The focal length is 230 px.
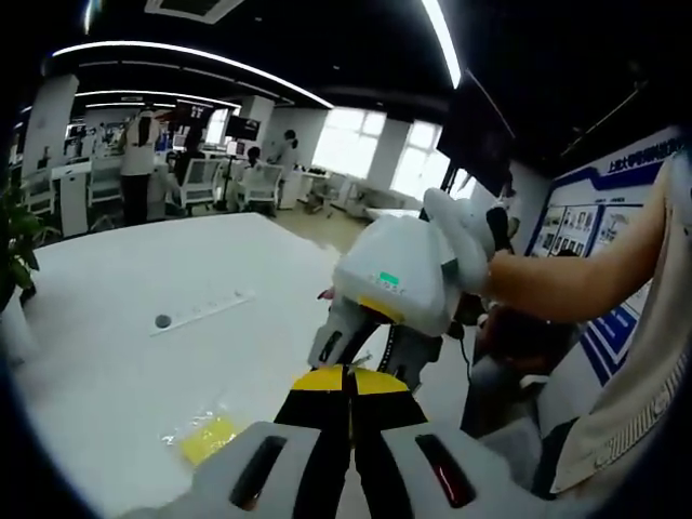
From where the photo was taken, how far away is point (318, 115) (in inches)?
206.32

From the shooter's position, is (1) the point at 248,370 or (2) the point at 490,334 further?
(2) the point at 490,334

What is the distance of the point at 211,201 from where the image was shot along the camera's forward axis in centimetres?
232.8

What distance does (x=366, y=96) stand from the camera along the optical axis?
12.651 ft

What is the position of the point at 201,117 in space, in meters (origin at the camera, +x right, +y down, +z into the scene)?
(-2.066, -1.986, 2.221)

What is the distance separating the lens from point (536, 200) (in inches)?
125.48

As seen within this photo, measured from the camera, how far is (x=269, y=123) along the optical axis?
5862 mm

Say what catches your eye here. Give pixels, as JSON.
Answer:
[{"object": "potted plant", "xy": [15, 254]}]

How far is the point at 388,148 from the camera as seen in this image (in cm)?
471.4

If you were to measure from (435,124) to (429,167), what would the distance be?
101.9 centimetres

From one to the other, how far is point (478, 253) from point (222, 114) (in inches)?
288.35

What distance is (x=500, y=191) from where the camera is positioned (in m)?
0.974

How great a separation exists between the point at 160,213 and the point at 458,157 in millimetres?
3049

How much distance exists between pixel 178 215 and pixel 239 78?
413.1 centimetres

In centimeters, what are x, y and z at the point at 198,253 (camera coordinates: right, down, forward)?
(-49.6, -2.1, 63.1)

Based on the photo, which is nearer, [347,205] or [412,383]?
[412,383]

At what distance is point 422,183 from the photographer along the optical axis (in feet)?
14.989

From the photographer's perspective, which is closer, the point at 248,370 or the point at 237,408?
the point at 237,408
